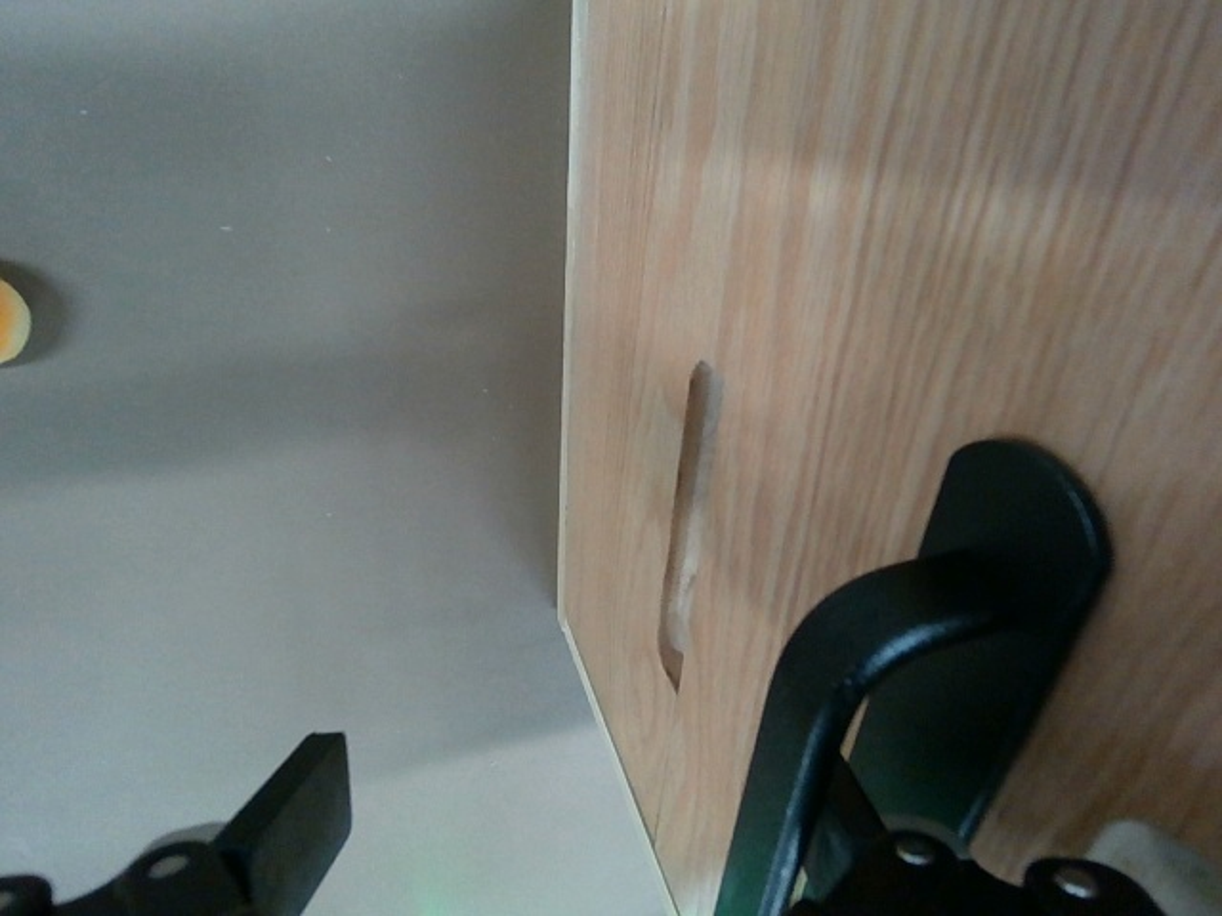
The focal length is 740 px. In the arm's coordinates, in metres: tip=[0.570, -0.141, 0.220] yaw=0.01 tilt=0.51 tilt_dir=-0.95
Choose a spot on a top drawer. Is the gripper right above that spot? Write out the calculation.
Top drawer: at (862, 304)
Going straight down, the gripper lands at: (437, 339)
Gap right in the image ≈ 0.067 m
Gap up in the image ≈ 0.081 m
Image right, in the arm's axes = (cos(yaw), sin(yaw)) = (cos(0.01), sin(0.01)) = (1.000, 0.010)
Image up, in the arm's axes = (-sin(yaw), cos(yaw)) = (-0.010, 1.000)
Move = gap right · image right + gap up · image up = 0.067 · (1.000, 0.010) + 0.081 · (-0.010, 1.000) = (0.066, 0.082) m
New position = tip + move = (0.570, -0.141) + (0.066, 0.082) = (0.636, -0.059) m
Length of the move = √(0.066² + 0.082²) = 0.105 m
Lined up (within 0.02 m)? 0.105 ≥ 0.02, so no
